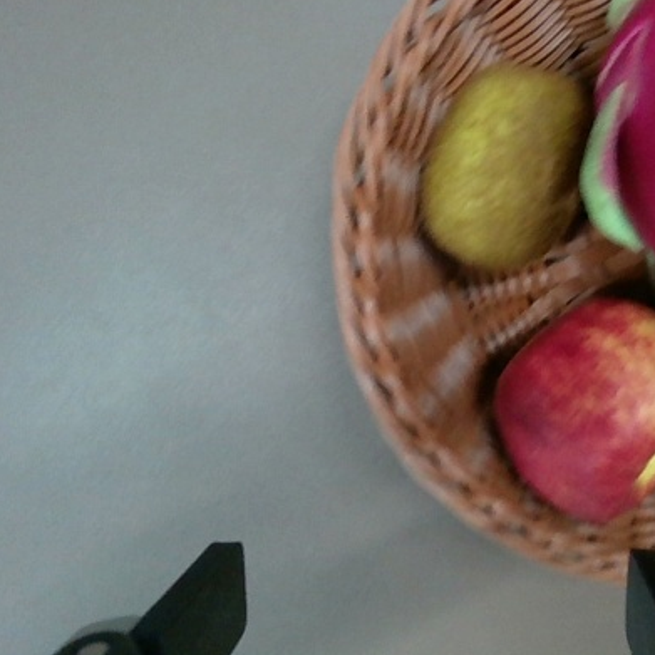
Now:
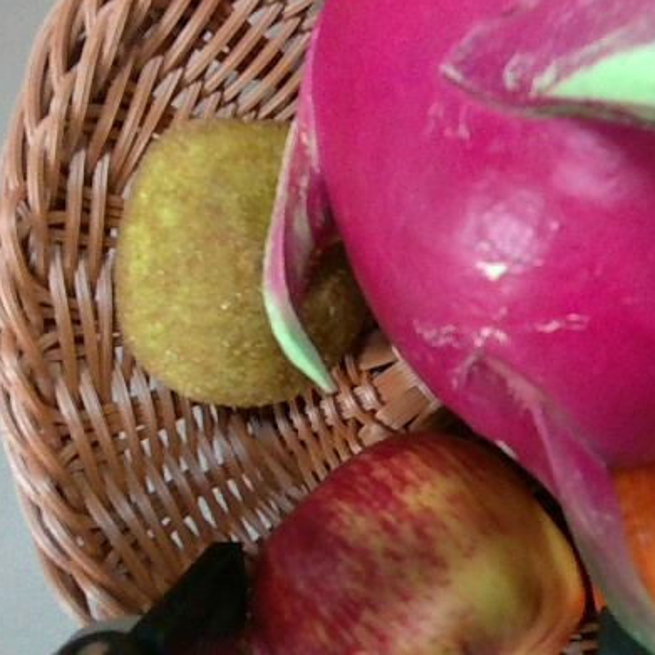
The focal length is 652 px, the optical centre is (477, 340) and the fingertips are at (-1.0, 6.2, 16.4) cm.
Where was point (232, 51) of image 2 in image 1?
[511, 24]
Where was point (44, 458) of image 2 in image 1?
[373, 285]
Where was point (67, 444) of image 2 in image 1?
[380, 278]
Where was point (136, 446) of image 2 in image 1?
[406, 289]
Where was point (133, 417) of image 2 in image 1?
[408, 269]
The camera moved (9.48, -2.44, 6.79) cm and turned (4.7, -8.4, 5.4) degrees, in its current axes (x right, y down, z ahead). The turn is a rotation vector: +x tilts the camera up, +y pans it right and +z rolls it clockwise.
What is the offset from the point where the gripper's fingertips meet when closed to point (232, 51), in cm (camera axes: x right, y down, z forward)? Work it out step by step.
Same point in image 1: (511, 24)
Lens distortion: small
With the camera's turn undone = (511, 24) rotated by (-4.7, 8.4, -5.4) degrees = (578, 77)
Shift in x = 578 - 232 = 346 px
Pixels from centre = 578 - 477 = 101 px
Depth = (focal length * move right - pixels from centre * move ahead) / shift = (652 * 9.48 - 101 * 6.79) / 346 = (6180.96 - 685.79) / 346 = 5495.17 / 346 = 15.9 cm
Right of the camera = (x - centre x) * depth / focal length = (232 - 477) * 15.9 / 652 = -6.0 cm
Down from the camera = (y - centre y) * depth / focal length = (51 - 340) * 15.9 / 652 = -7.0 cm
From the fingertips = (right, down, depth) - fingertips = (-6.0, -7.0, 15.9) - (-1.0, 6.2, 16.4) = (-5.0, -13.2, -0.5) cm
Is that point where the fingertips would close? no
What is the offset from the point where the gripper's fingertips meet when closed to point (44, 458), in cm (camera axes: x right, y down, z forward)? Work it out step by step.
Same point in image 1: (373, 285)
Lens distortion: small
With the camera's turn undone = (373, 285) rotated by (-4.7, 8.4, -5.4) degrees = (467, 344)
Shift in x = 467 - 44 = 423 px
Pixels from centre = 467 - 477 = -10 px
Depth = (focal length * move right - pixels from centre * move ahead) / shift = (652 * 9.48 - (-10) * 6.79) / 423 = (6180.96 - (-67.9)) / 423 = 6248.86 / 423 = 14.8 cm
Right of the camera ~ -10.0 cm
Down from the camera ~ 2.7 cm
From the fingertips = (right, down, depth) - fingertips = (-10.0, 2.7, 14.8) - (-1.0, 6.2, 16.4) = (-9.0, -3.5, -1.6) cm
Is that point where the fingertips would close? no
